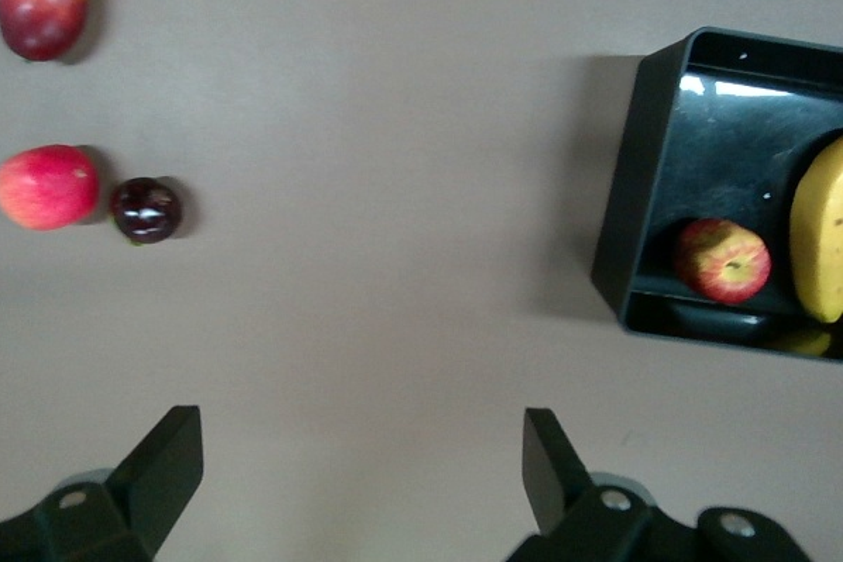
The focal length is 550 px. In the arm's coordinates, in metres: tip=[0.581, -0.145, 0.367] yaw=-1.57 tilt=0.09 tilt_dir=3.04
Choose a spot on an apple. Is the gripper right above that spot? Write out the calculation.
Apple: pixel (722, 259)
Spot straight below the gripper: (389, 227)
Gap right in the image ≈ 0.286 m
Gap up in the image ≈ -0.021 m
Image right, in the arm's axes = (cos(yaw), sin(yaw)) = (cos(-1.57), sin(-1.57)) = (0.001, -1.000)
Image up, in the arm's axes = (-sin(yaw), cos(yaw)) = (1.000, 0.001)
Move = gap right × image right + gap up × image up = 0.286 × (0.001, -1.000) + (-0.021) × (1.000, 0.001) = (-0.021, -0.286) m
Target = tip + move = (0.581, -0.145) + (-0.021, -0.286) = (0.560, -0.431) m
Distance to move = √((-0.021)² + (-0.286)²) = 0.287 m
Lined up (within 0.02 m)? 0.287 ≥ 0.02, so no
